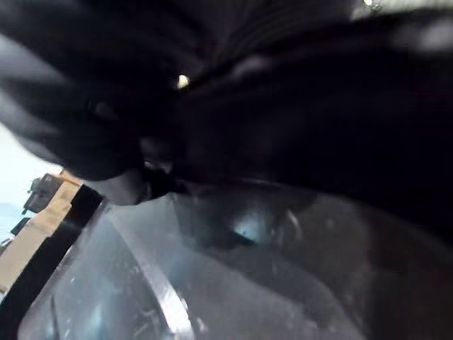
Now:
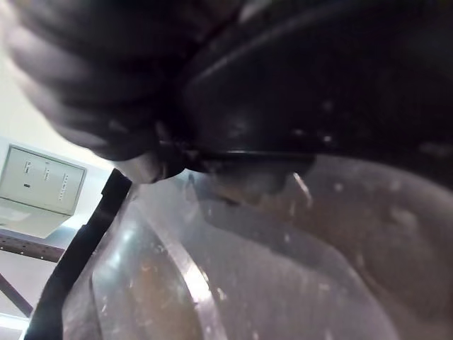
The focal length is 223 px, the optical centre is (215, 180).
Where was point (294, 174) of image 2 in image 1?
moved
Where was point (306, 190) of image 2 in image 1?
moved
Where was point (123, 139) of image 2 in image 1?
on the gripper
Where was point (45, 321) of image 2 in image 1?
out of view
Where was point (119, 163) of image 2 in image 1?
on the gripper
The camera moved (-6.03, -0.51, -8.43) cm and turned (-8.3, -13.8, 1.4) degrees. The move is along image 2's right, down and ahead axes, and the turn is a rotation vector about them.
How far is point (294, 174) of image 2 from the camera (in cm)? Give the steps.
In image 1: it moved, so can't triangulate
Depth by eye ≈ 7.4 cm
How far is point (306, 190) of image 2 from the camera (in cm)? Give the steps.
In image 1: it moved, so can't triangulate
Depth by eye ≈ 7.2 cm
